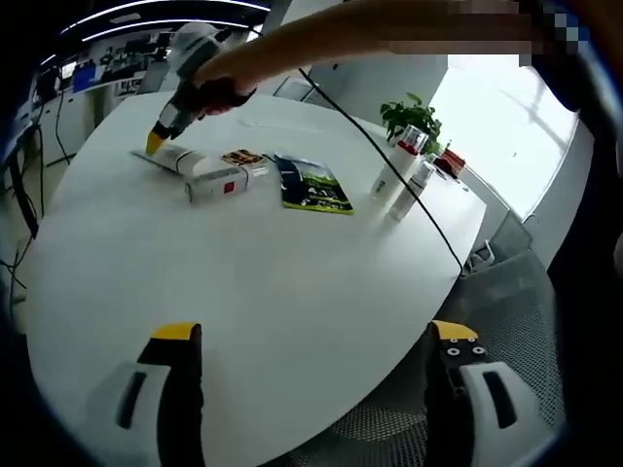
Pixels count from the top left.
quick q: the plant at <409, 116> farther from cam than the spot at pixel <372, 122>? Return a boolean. false
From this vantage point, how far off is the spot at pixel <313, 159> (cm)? 43.7 centimetres, roughly.
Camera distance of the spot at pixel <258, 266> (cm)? The camera is 19.9 centimetres from the spot at pixel <258, 266>.
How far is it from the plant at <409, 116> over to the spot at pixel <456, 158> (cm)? About 85.4 centimetres apart.
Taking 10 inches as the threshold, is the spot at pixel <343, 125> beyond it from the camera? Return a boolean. true
